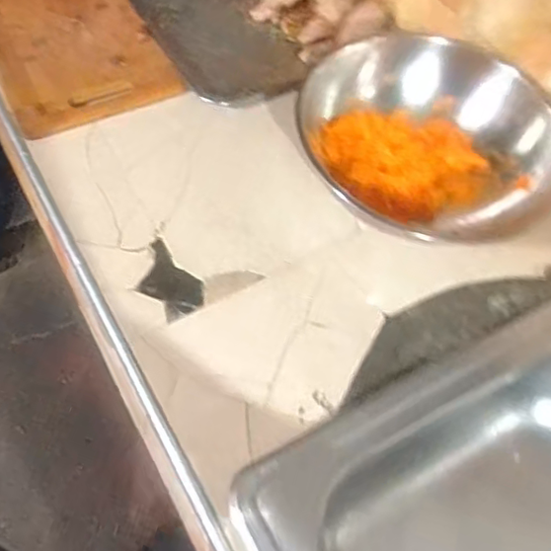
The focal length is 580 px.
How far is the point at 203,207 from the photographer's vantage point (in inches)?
27.68

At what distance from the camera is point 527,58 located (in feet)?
2.44

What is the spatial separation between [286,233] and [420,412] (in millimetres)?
242

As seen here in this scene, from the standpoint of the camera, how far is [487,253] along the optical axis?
716 millimetres

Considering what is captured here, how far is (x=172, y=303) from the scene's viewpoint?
63.8 cm

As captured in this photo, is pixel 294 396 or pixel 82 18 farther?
pixel 82 18

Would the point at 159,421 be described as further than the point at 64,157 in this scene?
No

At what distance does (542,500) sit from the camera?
31.32 inches

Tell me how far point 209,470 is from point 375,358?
0.696 feet

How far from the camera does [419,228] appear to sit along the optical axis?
2.375 feet

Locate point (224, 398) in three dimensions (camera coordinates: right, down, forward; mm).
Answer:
(-56, 125, 601)

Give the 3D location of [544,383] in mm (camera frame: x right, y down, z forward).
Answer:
(289, 117, 708)

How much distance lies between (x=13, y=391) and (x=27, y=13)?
94.2cm

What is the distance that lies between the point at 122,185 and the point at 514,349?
0.48m

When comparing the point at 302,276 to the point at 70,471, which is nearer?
the point at 302,276

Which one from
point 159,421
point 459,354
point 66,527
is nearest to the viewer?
point 159,421

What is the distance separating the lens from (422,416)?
0.64 meters

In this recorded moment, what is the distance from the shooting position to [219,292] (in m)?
0.66

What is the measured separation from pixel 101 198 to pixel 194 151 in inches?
5.39

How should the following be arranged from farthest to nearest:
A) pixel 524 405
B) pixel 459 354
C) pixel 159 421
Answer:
1. pixel 524 405
2. pixel 459 354
3. pixel 159 421

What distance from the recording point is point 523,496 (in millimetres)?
822

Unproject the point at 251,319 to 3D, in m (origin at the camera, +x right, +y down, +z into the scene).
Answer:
(-0.031, 0.047, 0.647)

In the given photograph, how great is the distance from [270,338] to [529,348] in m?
0.27
